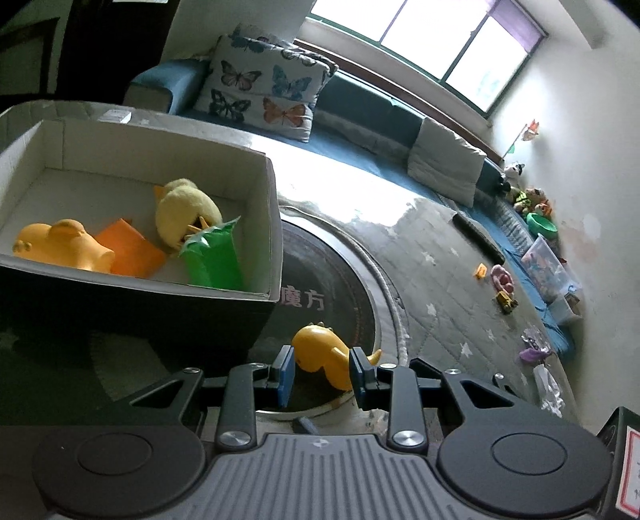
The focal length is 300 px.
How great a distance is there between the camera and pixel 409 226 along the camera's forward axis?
0.493 meters

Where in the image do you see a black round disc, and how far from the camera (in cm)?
(339,280), 32.9 cm

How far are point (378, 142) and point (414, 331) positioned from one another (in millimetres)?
1708

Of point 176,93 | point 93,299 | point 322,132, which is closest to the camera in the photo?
point 93,299

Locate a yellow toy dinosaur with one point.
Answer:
[320,354]

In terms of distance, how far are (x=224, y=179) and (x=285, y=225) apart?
91mm

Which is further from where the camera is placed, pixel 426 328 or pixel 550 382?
pixel 550 382

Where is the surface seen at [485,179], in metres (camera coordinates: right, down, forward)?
(1.287, -0.793, 1.988)

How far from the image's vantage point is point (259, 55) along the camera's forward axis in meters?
1.125

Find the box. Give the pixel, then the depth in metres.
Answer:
(272, 224), 0.221 metres

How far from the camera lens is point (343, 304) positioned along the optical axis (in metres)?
0.308

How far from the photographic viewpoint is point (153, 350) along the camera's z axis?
18.7 cm

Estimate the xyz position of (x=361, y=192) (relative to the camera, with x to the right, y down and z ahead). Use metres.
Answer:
(0.067, -0.152, 0.493)

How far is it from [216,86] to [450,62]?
2169 mm

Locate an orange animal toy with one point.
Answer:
[59, 246]

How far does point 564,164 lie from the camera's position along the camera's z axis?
1.598m

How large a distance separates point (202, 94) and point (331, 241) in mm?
1294

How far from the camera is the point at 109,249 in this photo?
172 millimetres

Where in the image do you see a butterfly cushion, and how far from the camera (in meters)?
[264,96], 1.236 meters

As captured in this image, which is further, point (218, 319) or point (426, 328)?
point (426, 328)

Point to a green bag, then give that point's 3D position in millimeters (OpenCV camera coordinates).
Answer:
(211, 260), at (-78, -15, 200)

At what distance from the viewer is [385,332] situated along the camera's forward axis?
12.08 inches

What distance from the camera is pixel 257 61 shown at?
3.744ft
